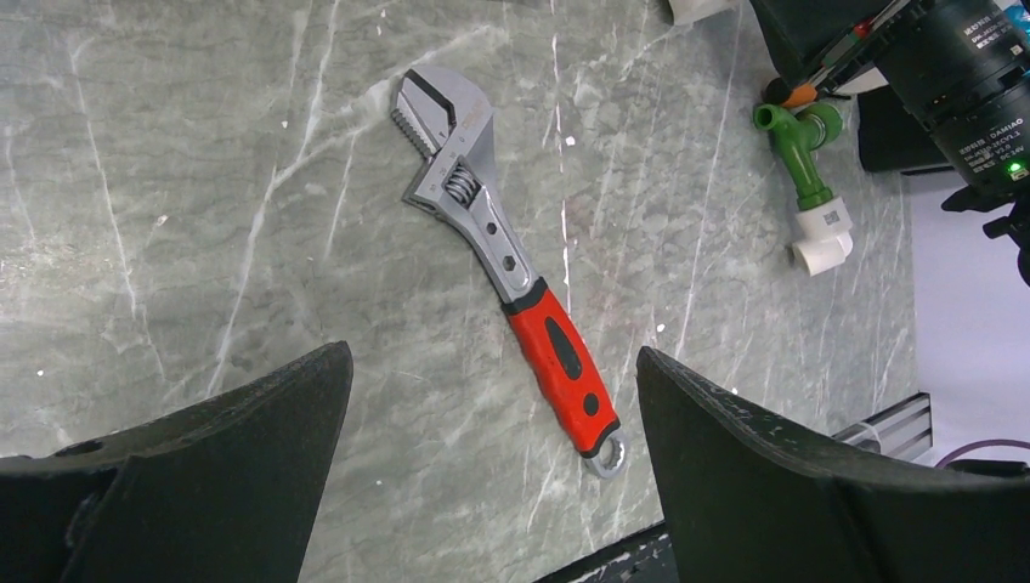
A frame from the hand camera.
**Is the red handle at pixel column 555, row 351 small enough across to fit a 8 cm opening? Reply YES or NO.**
YES

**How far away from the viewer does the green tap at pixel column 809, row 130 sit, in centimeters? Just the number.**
44.4

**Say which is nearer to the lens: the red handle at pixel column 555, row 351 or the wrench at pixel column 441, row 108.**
wrench

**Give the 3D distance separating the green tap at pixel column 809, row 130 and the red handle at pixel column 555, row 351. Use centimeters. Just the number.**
32.6

